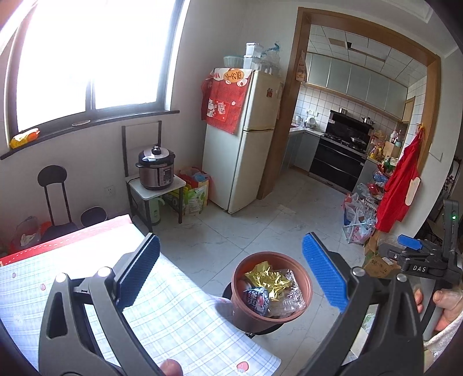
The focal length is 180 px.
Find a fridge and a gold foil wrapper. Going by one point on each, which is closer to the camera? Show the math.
Fridge: pixel (246, 139), depth: about 142.3 cm
Gold foil wrapper: pixel (268, 279), depth: about 51.1 cm
Comparison: 51.1 < 142.3
Closer: gold foil wrapper
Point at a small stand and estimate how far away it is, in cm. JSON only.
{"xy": [149, 193], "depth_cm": 118.5}
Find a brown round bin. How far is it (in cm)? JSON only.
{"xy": [273, 295], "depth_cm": 44.9}
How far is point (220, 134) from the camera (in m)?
1.564
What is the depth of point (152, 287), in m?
0.359
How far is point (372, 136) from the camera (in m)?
2.451
